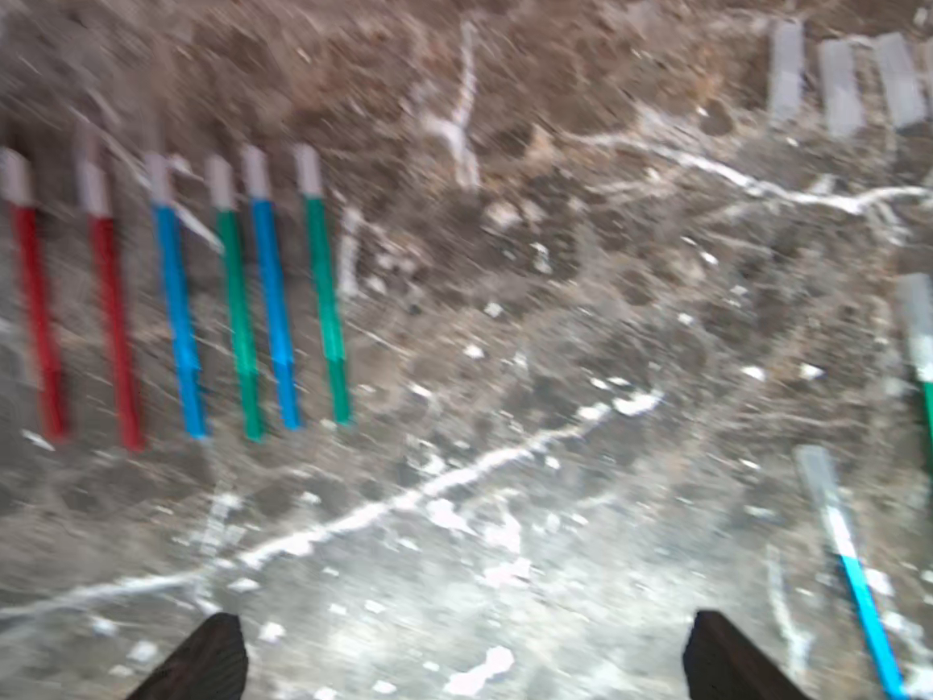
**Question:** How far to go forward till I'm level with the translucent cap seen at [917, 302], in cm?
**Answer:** Along the gripper's pointing direction, the translucent cap seen at [917, 302] lies ahead of the fingertips by 17.0 cm.

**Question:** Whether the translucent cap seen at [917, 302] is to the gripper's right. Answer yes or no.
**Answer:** Yes

